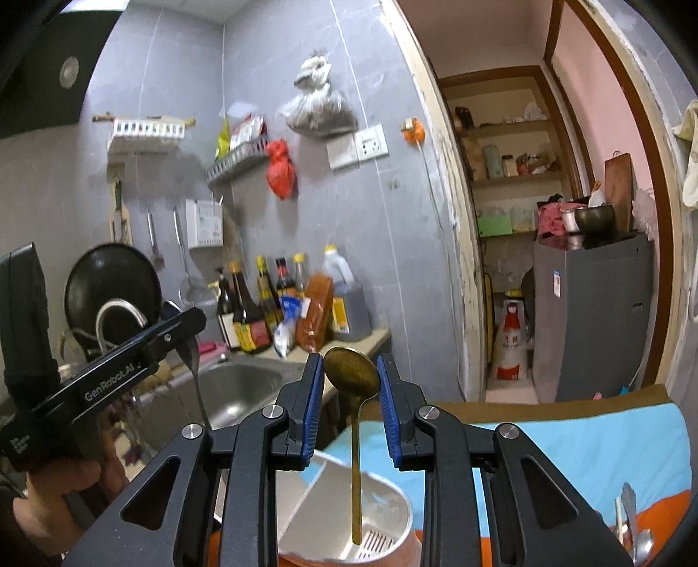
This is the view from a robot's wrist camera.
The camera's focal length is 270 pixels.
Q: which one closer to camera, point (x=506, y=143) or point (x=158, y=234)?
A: The nearer one is point (x=158, y=234).
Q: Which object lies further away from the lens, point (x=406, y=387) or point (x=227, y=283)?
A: Point (x=227, y=283) lies farther out.
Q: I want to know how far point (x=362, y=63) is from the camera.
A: Roughly 56.3 centimetres.
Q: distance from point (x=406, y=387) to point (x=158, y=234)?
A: approx 86.4 centimetres
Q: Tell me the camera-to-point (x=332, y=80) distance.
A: 61.9 centimetres.
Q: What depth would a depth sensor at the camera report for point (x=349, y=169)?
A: It's about 67.8 centimetres away.
